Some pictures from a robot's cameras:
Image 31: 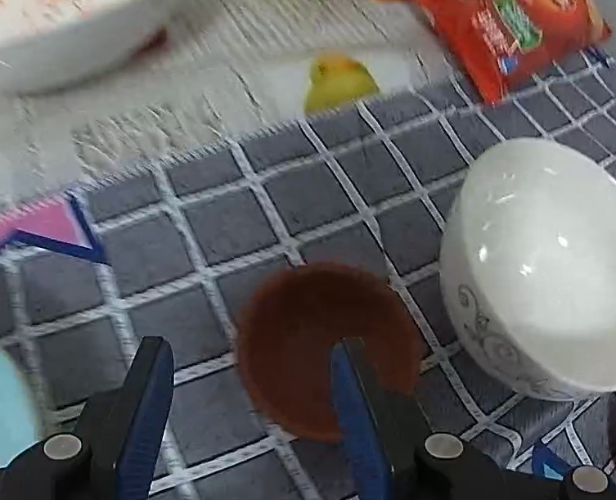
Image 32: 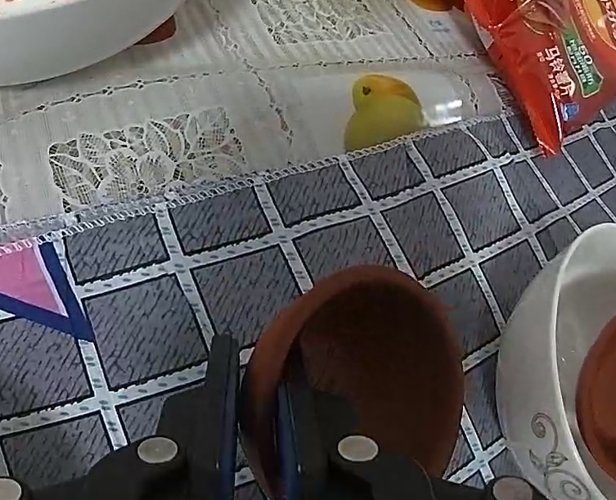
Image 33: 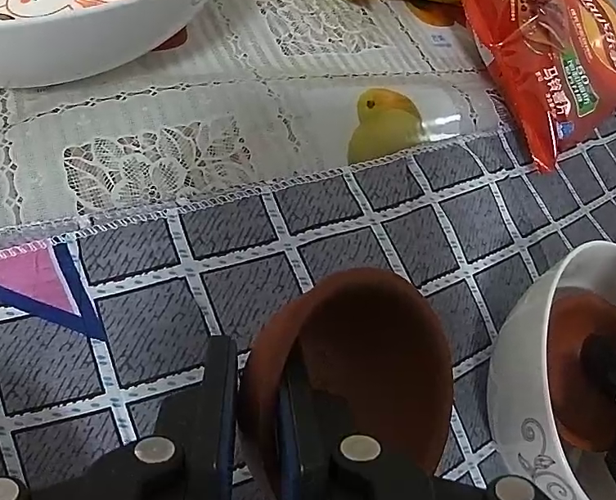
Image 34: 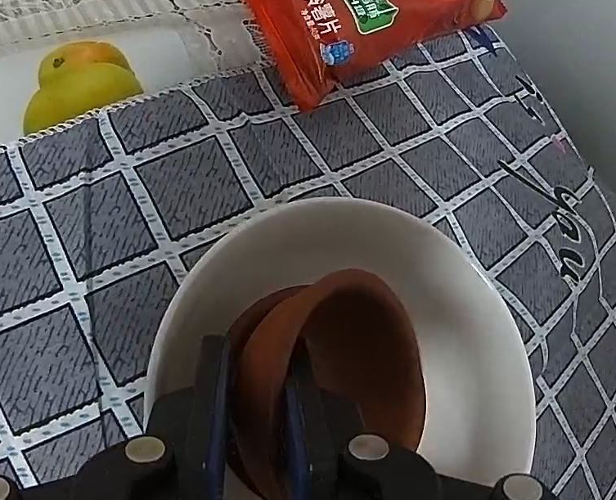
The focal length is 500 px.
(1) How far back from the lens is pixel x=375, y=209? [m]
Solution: 0.154 meters or so.
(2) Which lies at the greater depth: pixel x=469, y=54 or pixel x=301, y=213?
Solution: It's pixel x=469, y=54.
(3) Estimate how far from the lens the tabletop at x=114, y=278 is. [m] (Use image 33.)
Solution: Looks like 0.177 meters.
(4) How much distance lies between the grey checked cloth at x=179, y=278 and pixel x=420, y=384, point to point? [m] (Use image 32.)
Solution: My estimate is 0.092 meters.
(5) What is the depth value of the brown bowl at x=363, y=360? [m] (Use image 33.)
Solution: About 0.151 meters.
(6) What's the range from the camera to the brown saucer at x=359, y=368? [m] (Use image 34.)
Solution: It's about 0.148 meters away.
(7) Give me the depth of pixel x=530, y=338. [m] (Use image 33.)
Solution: About 0.168 meters from the camera.
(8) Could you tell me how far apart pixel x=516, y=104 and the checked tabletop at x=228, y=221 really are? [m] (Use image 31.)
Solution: Around 0.226 meters, point to point.
